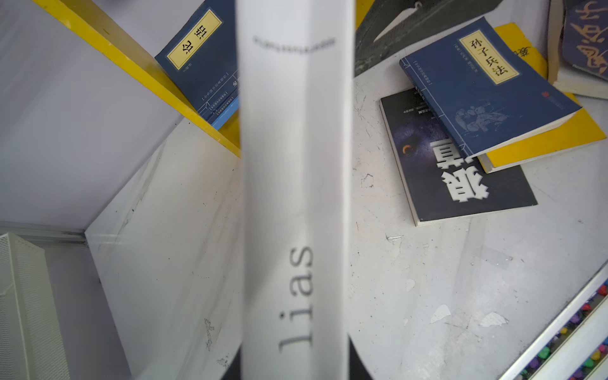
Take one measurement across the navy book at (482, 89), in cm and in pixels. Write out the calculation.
Actual size ≈ 13.5 cm
Opposite edges: (440, 120), (524, 61)
Size in the image = √((524 − 440)² + (120 − 61)²) = 103 px
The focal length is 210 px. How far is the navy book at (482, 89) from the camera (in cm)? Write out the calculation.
Distance = focal length × actual size ÷ size in the image = 210 × 13.5 ÷ 103 = 27.5 cm
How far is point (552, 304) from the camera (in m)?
0.256
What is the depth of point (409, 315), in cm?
29.6
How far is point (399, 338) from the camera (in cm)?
29.2
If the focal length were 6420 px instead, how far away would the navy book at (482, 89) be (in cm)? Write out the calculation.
Distance = focal length × actual size ÷ size in the image = 6420 × 13.5 ÷ 103 = 841.5 cm
